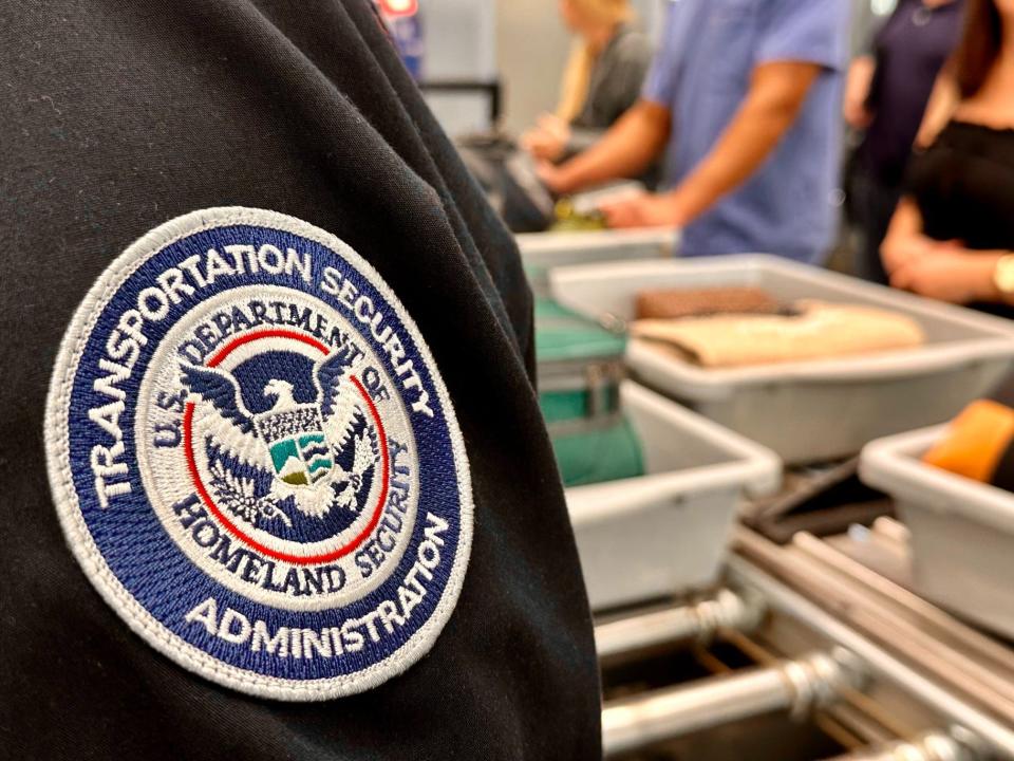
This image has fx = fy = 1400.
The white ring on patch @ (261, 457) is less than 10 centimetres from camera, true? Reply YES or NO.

NO.

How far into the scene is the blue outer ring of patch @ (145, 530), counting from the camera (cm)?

24.1

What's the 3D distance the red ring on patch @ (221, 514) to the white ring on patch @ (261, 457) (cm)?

1.2

